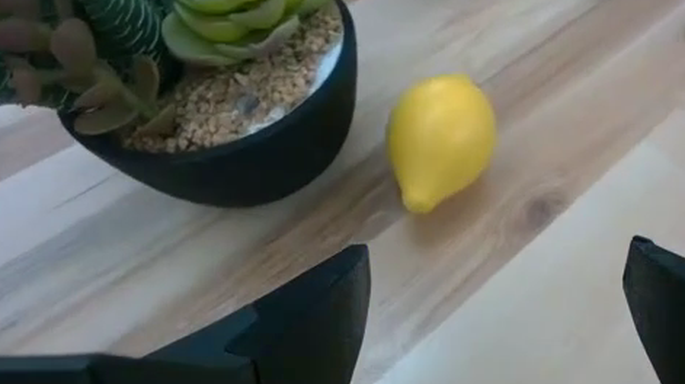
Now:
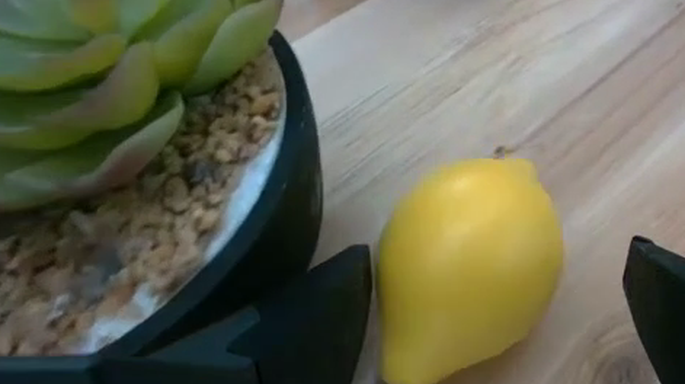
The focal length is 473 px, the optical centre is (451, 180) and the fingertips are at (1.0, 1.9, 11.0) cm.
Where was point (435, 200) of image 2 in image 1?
[425, 95]
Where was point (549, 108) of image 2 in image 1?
[503, 61]
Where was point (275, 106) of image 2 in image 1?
[339, 27]
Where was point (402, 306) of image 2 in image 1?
[406, 146]
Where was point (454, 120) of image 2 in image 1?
[439, 67]
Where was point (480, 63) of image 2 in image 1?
[457, 33]
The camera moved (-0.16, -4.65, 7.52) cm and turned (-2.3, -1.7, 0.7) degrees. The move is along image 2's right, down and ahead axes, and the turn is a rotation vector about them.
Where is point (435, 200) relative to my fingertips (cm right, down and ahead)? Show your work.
Match in image 1: (425, 95)
Lens distortion: small
With the camera's turn undone = (425, 95) rotated by (2.3, 1.7, -0.7) degrees = (438, 76)
Disparity in y = 76 - 200 = -124 px
Pixels from centre = 76 - 180 = -104 px
Depth = (focal length * move down - pixels from centre * move ahead) / disparity = (473 * (-4.65) - (-104) * 7.52) / (-124) = (-2199.45 - (-782.08)) / (-124) = -1417.37 / (-124) = 11.4 cm
Right of the camera = (x - centre x) * depth / focal length = (435 - 451) * 11.4 / 473 = -0.4 cm
Down from the camera = (y - centre y) * depth / focal length = (200 - 180) * 11.4 / 473 = 0.5 cm
From the fingertips = (right, down, depth) - fingertips = (-0.4, 0.5, 11.4) - (1.0, 1.9, 11.0) = (-1.4, -1.4, 0.4) cm
Is that point where the fingertips would close? maybe
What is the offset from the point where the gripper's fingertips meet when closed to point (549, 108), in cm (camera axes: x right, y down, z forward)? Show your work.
Match in image 1: (503, 61)
Lens distortion: small
With the camera's turn undone = (503, 61) rotated by (2.3, 1.7, -0.7) degrees = (516, 39)
Disparity in y = 39 - 108 = -69 px
Pixels from centre = 39 - 180 = -141 px
Depth = (focal length * move down - pixels from centre * move ahead) / disparity = (473 * (-4.65) - (-141) * 7.52) / (-69) = (-2199.45 - (-1060.32)) / (-69) = -1139.13 / (-69) = 16.5 cm
Right of the camera = (x - centre x) * depth / focal length = (549 - 451) * 16.5 / 473 = 3.4 cm
Down from the camera = (y - centre y) * depth / focal length = (108 - 180) * 16.5 / 473 = -2.5 cm
From the fingertips = (right, down, depth) - fingertips = (3.4, -2.5, 16.5) - (1.0, 1.9, 11.0) = (2.4, -4.4, 5.5) cm
Is that point where the fingertips would close? no
